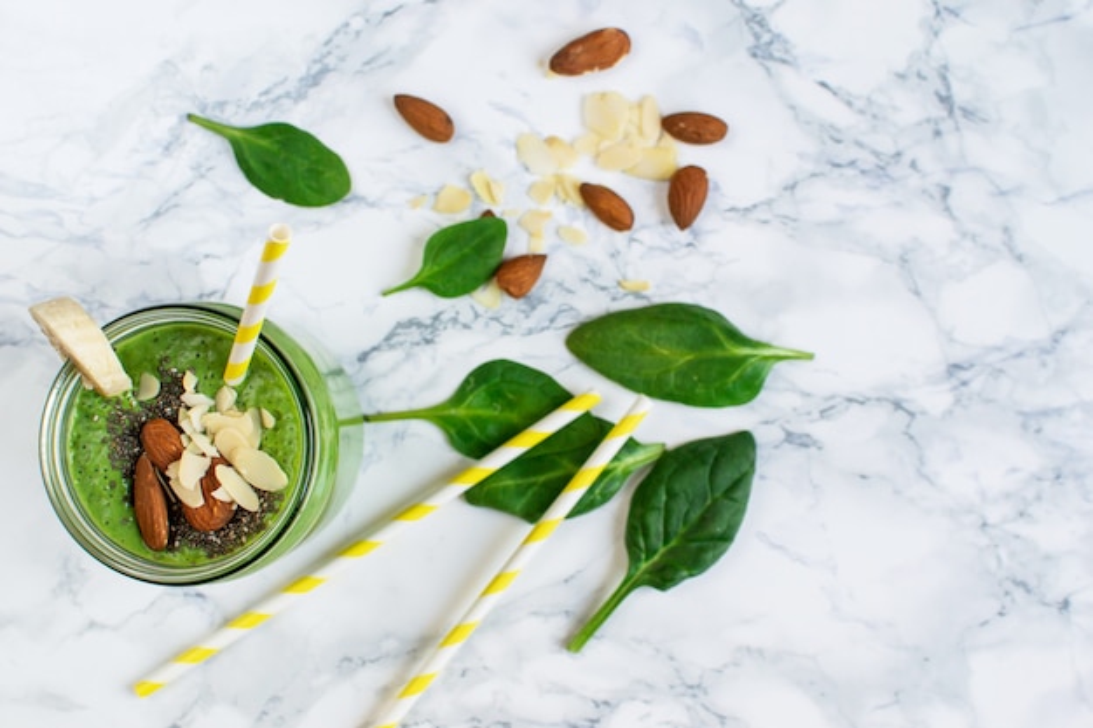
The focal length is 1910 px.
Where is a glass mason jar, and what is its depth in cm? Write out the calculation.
Location: (266, 384)
Edges: (42, 472), (360, 412)
Span in pixels = √((360 − 42)² + (472 − 412)²) = 324 px
Real span ≈ 9.7 cm
Distance from the camera = focal length × real span ÷ span in pixels = 1910 × 9.7 ÷ 324 = 57.2 cm
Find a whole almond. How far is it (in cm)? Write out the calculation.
Location: (149, 505)
Edges: (142, 454), (158, 550)
Span in pixels = √((158 − 142)² + (550 − 454)²) = 97 px
Real span ≈ 2.9 cm
Distance from the camera = focal length × real span ÷ span in pixels = 1910 × 2.9 ÷ 97 = 57.1 cm
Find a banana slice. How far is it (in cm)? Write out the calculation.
Location: (82, 344)
Edges: (44, 302), (123, 391)
Span in pixels = √((123 − 44)² + (391 − 302)²) = 119 px
Real span ≈ 3.5 cm
Distance from the camera = focal length × real span ÷ span in pixels = 1910 × 3.5 ÷ 119 = 56.2 cm
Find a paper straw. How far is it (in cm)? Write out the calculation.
Location: (367, 545)
Edges: (137, 692), (598, 395)
Span in pixels = √((598 − 137)² + (692 − 395)²) = 548 px
Real span ≈ 17.5 cm
Distance from the camera = focal length × real span ÷ span in pixels = 1910 × 17.5 ÷ 548 = 61.0 cm
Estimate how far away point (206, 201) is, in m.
0.632
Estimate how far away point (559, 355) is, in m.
0.633
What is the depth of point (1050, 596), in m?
0.636
